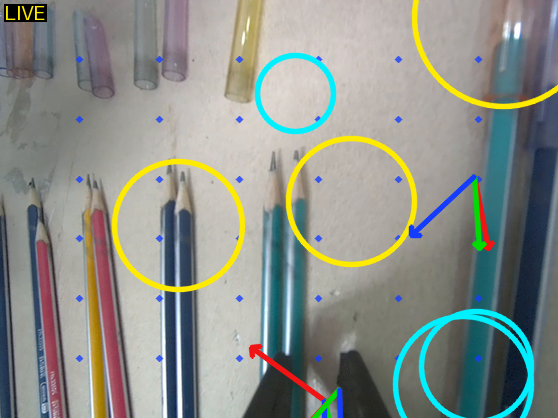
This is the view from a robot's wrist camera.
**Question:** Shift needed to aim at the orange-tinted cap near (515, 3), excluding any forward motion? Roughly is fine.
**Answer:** 5 centimeters to the right, then 10 centimeters up

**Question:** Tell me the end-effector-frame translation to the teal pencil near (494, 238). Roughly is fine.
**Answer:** 5 centimeters to the right, then 4 centimeters up, then 0 centimeters forward

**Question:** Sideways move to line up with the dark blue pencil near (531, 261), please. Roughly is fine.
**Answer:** 5 centimeters to the right

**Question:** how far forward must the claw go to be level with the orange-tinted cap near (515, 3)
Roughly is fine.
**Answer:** Around 4 centimeters

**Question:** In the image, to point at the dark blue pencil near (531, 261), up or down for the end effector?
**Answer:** Up

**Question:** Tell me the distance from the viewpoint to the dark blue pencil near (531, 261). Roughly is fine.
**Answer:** Around 8 centimeters

